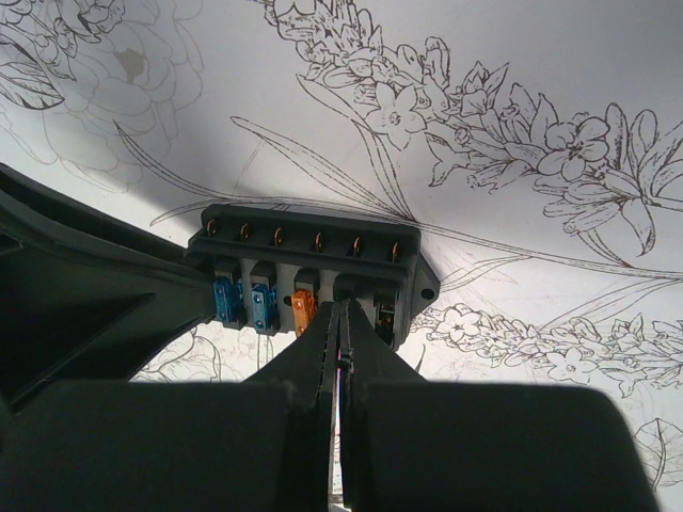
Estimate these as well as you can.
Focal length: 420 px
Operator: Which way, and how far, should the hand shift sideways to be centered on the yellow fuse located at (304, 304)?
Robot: 9 mm left
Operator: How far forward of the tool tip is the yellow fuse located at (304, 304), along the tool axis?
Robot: 6 mm
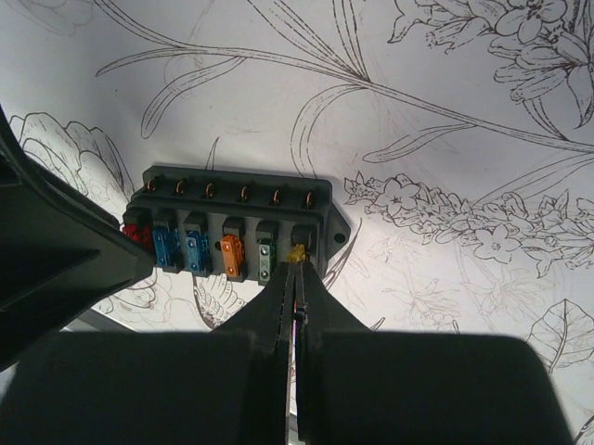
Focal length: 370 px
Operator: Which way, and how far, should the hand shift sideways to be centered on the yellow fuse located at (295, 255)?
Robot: 4 mm right
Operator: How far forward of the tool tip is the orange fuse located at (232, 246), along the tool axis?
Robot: 13 mm
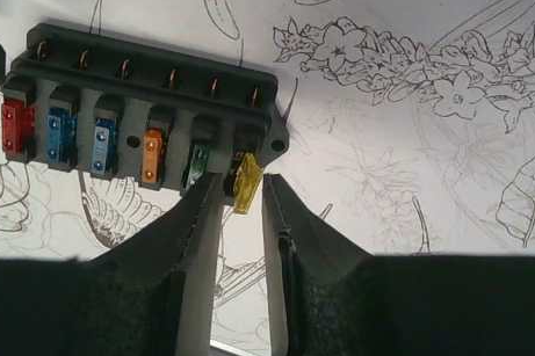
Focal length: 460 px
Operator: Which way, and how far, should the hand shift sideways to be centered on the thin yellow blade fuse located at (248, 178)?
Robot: 6 mm right
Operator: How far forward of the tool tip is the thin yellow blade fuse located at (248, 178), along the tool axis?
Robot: 6 mm
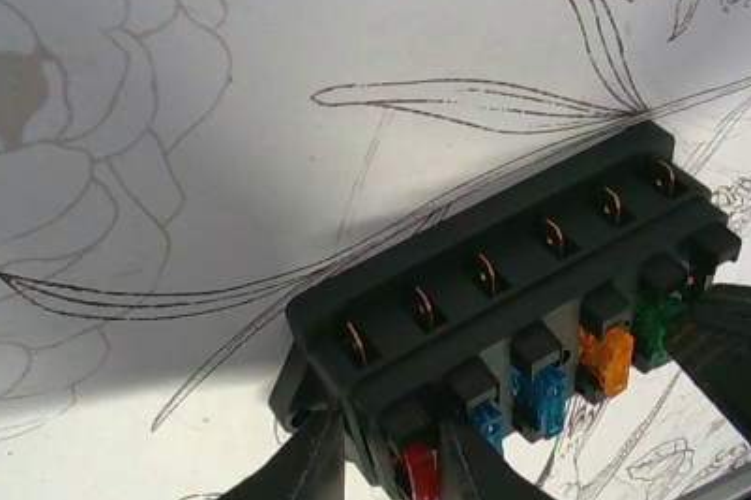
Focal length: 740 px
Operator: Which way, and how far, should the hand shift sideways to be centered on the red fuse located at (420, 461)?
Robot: 11 mm right
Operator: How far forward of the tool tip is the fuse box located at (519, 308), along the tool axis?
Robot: 15 mm
